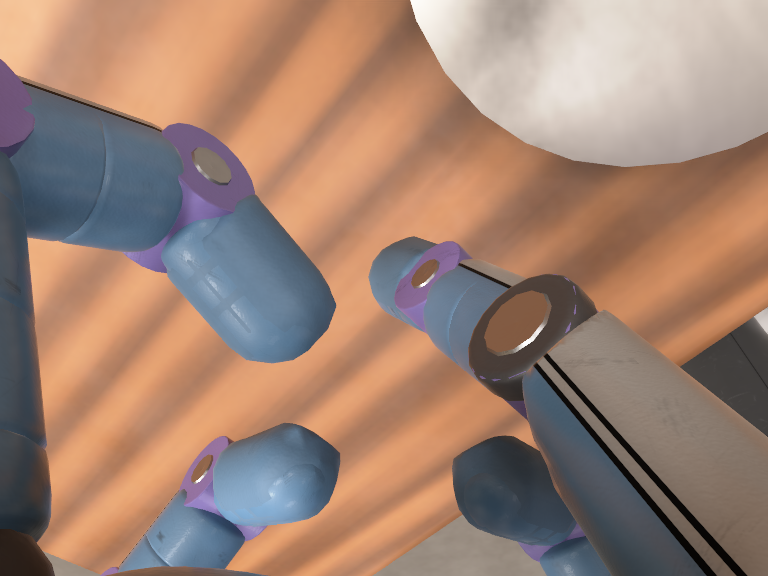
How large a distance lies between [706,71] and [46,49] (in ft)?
0.729

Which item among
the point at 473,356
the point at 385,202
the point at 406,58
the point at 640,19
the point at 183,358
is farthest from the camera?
the point at 183,358

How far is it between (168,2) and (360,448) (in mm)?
230

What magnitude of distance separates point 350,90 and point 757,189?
16.4 centimetres

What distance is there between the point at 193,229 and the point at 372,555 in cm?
33.9

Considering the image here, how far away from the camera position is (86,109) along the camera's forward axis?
9.4cm

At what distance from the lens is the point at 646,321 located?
0.285 m

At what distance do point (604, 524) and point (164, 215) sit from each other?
0.255 feet

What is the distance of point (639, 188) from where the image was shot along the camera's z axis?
0.248m

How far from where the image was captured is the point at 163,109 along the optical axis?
0.236 meters

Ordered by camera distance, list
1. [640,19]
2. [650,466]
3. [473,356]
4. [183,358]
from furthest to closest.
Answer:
[183,358] → [640,19] → [473,356] → [650,466]

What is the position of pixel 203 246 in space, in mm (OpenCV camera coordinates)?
(-31, -7, 106)

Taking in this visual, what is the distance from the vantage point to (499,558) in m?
1.715

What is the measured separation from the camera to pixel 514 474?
0.136 metres

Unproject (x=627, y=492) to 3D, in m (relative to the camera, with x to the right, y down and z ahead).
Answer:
(0.026, 0.022, 0.067)

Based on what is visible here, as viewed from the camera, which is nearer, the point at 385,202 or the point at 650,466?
the point at 650,466

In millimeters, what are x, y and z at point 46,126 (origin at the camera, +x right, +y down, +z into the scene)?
(-46, -22, 85)

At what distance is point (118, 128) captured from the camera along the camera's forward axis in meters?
0.096

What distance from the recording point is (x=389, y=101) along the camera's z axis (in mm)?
232

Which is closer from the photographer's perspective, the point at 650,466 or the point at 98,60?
the point at 650,466

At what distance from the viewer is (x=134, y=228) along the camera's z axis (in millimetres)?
99

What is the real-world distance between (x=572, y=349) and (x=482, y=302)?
1.11 inches
